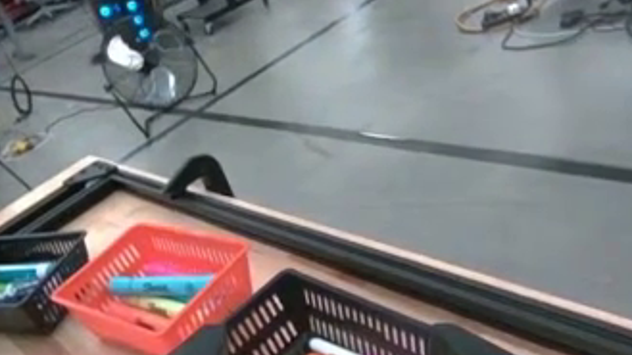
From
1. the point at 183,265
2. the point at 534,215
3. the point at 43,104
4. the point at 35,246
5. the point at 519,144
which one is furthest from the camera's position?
the point at 43,104

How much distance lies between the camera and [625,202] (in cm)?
184.0

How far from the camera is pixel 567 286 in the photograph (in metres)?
1.61

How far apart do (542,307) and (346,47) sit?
3.36 metres

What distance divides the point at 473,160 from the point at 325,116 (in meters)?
0.89

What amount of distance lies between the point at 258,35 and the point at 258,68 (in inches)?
26.37

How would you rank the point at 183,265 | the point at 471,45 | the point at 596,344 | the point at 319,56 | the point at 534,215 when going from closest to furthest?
the point at 596,344 → the point at 183,265 → the point at 534,215 → the point at 471,45 → the point at 319,56

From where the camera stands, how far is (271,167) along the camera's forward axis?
2667mm

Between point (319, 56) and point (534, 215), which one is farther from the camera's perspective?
point (319, 56)

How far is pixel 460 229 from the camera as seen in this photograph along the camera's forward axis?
1.94 metres

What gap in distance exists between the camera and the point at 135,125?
11.670ft

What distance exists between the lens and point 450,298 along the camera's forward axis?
443mm

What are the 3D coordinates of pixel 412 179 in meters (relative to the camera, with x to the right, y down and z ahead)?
(0.338, 0.011, 2.273)

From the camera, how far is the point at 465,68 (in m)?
2.96

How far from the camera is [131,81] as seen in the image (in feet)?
11.62

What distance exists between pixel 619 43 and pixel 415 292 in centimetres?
263.1

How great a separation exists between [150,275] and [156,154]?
8.808 ft

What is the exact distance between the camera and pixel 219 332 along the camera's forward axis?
9.9 cm

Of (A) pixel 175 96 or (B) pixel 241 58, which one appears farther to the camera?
(B) pixel 241 58

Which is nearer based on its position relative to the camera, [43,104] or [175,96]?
[175,96]

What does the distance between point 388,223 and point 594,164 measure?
26.36 inches

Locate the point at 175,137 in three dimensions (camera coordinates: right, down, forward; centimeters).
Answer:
(-74.9, -21.1, 329.7)

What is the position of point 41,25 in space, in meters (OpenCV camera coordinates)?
(-2.451, -1.348, 5.505)
